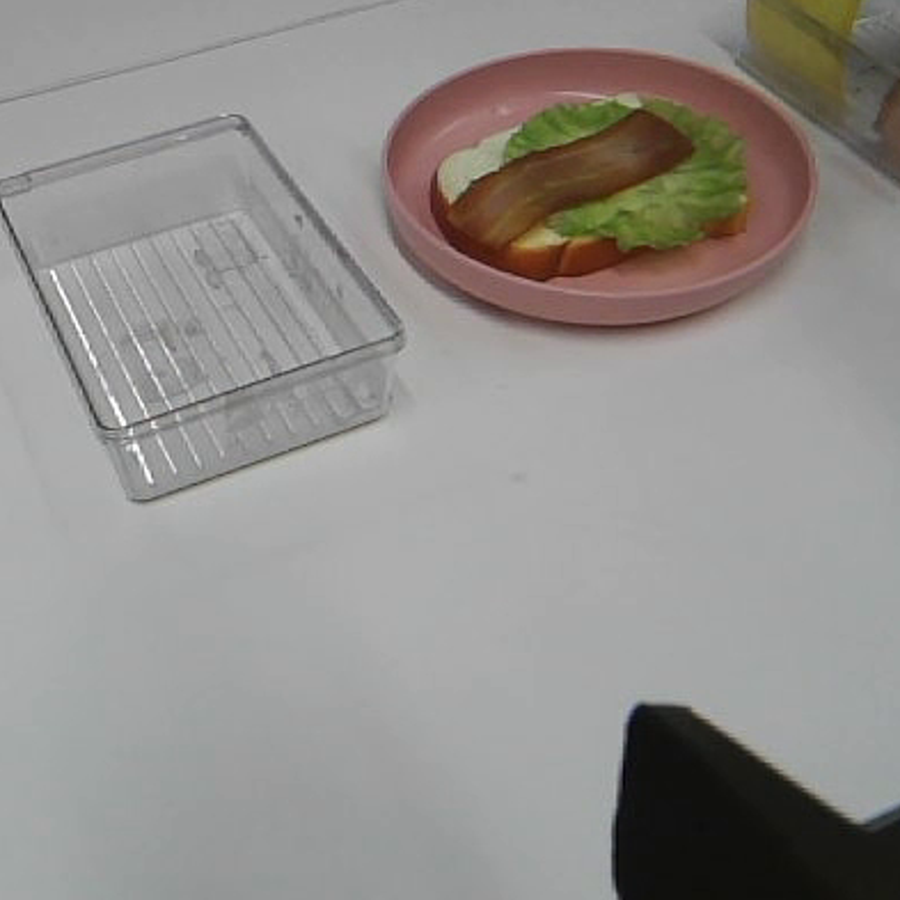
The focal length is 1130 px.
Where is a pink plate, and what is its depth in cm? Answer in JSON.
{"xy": [488, 97], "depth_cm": 62.9}
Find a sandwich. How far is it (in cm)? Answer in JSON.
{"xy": [601, 182], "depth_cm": 54.6}
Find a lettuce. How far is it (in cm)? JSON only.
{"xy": [662, 211], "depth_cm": 53.9}
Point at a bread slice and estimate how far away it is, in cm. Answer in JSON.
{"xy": [541, 255], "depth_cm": 53.3}
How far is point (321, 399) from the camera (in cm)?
47.0
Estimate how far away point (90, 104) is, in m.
0.677
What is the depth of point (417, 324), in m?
0.536
